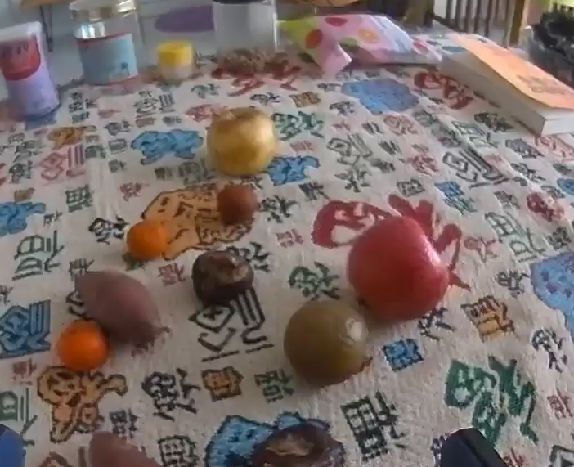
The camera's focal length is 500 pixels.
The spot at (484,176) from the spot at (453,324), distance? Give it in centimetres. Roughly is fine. 20 centimetres
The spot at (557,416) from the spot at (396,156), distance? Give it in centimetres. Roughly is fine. 30 centimetres
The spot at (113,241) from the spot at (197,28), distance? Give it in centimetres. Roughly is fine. 231 centimetres
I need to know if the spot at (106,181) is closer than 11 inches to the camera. no
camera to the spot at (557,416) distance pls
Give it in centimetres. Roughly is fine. 27 centimetres
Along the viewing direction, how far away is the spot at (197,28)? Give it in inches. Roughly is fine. 95 inches
